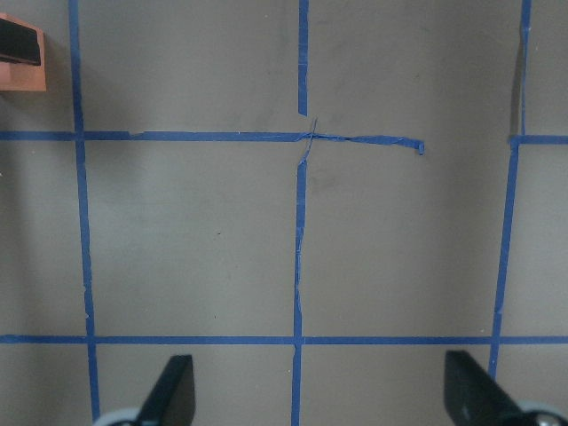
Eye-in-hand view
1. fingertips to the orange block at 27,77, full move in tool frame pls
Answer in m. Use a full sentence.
In gripper coordinates, the offset from the fingertips to the orange block at 27,77 is 0.275 metres left, 0.168 metres up and 0.268 metres forward.
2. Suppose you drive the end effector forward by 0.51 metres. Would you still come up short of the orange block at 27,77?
nope
